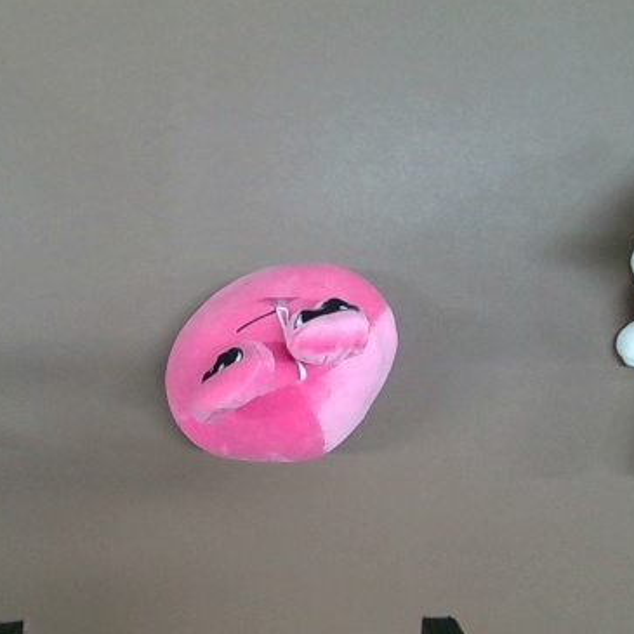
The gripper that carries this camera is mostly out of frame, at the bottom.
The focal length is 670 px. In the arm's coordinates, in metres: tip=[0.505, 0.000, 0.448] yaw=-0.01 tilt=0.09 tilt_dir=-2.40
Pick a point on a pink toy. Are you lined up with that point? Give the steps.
Pink toy: pixel (280, 381)
Spot straight below the gripper: (279, 393)
Error right in the picture ≈ 0.002 m
Error up in the picture ≈ 0.010 m
Picture right, in the arm's axes = (cos(yaw), sin(yaw)) = (cos(-0.01), sin(-0.01)) = (1.000, -0.010)
Picture up, in the arm's axes = (-sin(yaw), cos(yaw)) = (0.010, 1.000)
Move = error right * picture right + error up * picture up = 0.002 * (1.000, -0.010) + 0.010 * (0.010, 1.000) = (0.002, 0.010) m
Goal = tip + move = (0.505, 0.000) + (0.002, 0.010) = (0.507, 0.010) m
Length of the move = sqrt(0.002^2 + 0.010^2) = 0.010 m
Lined up (within 0.02 m)? 0.010 < 0.02, so yes
